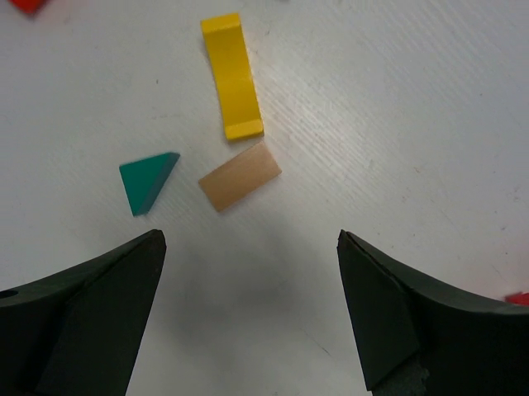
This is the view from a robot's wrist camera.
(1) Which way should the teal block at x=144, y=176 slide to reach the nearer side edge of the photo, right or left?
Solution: Left.
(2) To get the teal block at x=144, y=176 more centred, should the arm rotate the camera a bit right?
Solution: No.
